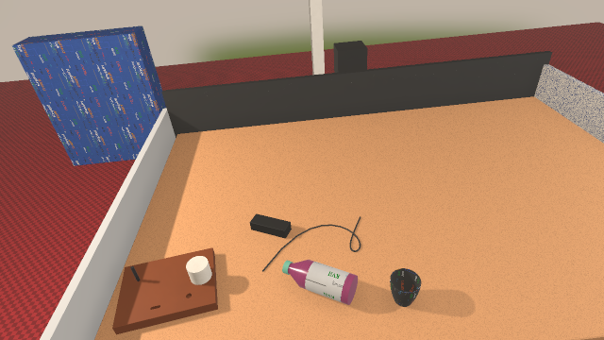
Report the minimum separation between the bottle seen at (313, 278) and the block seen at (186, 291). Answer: 0.155 m
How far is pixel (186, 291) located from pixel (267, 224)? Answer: 0.261 m
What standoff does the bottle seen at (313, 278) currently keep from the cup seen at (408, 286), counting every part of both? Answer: 0.069 m
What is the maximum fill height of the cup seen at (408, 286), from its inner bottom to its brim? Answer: 0.058 m
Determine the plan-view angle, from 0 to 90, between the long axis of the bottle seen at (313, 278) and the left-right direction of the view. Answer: 27°
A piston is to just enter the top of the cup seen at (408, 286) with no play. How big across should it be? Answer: 0.060 m
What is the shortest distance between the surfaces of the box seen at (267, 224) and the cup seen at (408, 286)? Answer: 0.299 m
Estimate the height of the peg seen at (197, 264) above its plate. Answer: 0.042 m
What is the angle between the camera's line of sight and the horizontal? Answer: 35°
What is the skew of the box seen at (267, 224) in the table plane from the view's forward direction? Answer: 64°
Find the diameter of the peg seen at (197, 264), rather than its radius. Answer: 0.049 m
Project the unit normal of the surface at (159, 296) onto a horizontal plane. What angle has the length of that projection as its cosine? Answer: 90°
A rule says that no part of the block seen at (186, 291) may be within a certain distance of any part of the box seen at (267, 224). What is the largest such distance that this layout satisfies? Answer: 0.117 m
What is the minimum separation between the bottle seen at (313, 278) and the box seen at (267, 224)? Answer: 0.108 m
